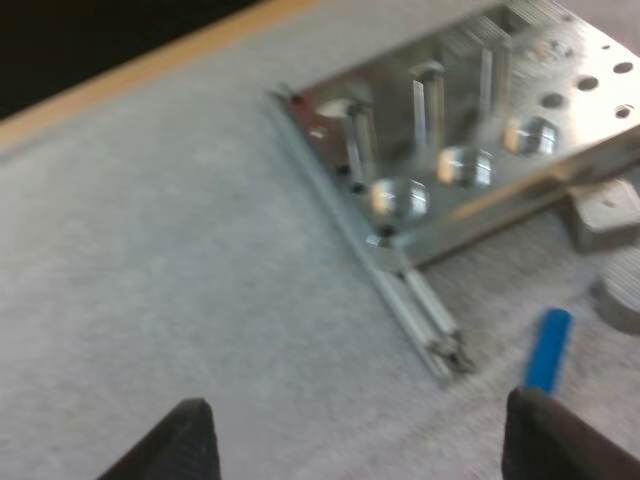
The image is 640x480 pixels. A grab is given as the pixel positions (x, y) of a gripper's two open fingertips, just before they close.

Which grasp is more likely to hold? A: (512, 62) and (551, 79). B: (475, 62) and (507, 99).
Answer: B

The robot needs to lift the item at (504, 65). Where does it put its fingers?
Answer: [[478, 69], [512, 89]]

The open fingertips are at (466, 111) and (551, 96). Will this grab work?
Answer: No

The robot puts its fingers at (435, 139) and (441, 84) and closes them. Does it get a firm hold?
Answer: Yes

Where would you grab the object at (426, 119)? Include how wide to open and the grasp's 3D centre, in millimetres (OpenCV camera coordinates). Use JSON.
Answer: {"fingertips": [[392, 105], [466, 115]], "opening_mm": 55, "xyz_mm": [69, -101, 440]}

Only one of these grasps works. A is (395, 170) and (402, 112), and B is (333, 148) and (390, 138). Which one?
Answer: B

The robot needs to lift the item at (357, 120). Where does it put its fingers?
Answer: [[318, 152], [405, 133]]

